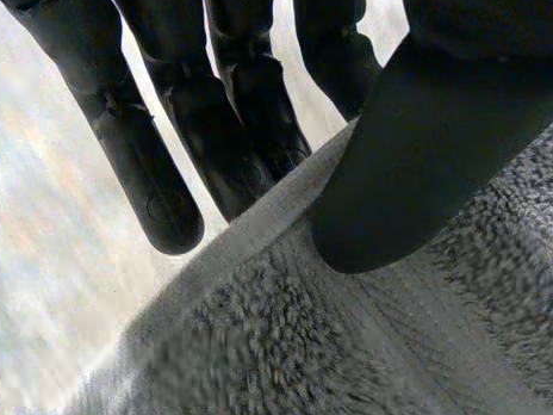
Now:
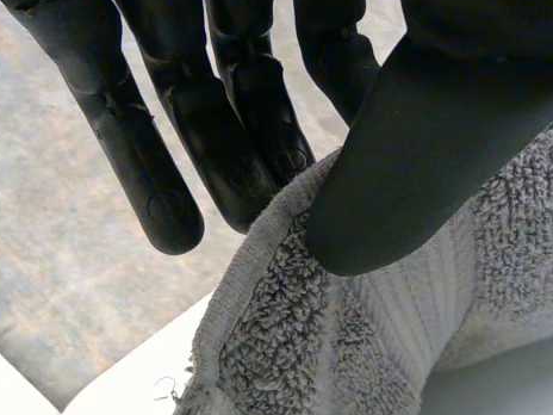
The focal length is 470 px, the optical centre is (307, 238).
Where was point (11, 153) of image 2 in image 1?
[67, 285]
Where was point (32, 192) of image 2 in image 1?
[85, 325]
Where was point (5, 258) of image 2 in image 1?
[52, 394]
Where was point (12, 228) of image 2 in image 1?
[62, 363]
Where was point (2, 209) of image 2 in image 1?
[54, 343]
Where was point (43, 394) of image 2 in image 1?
out of view
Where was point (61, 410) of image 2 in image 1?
out of view
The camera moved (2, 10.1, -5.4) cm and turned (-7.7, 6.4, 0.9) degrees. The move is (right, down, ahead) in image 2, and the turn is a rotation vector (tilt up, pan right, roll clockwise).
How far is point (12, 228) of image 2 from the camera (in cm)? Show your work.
Same point in image 1: (62, 363)
Lens distortion: small
Corrected for the turn = (62, 363) rotated by (7.7, -6.4, -0.9) degrees = (1, 308)
Disparity in y = 308 - 228 = 80 px
Pixels from centre = 308 - 238 = 70 px
Depth = (focal length × move down - pixels from centre × move ahead) / disparity = (470 × 10.1 - 70 × (-5.4)) / 80 = (4747 - (-378)) / 80 = 5125 / 80 = 64.1 cm
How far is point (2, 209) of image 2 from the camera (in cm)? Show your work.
Same point in image 1: (54, 343)
Lens distortion: small
Corrected for the turn = (54, 343) rotated by (7.7, -6.4, -0.9) degrees = (-10, 288)
Disparity in y = 288 - 209 = 79 px
Pixels from centre = 288 - 238 = 50 px
Depth = (focal length × move down - pixels from centre × move ahead) / disparity = (470 × 10.1 - 50 × (-5.4)) / 79 = (4747 - (-270)) / 79 = 5017 / 79 = 63.5 cm
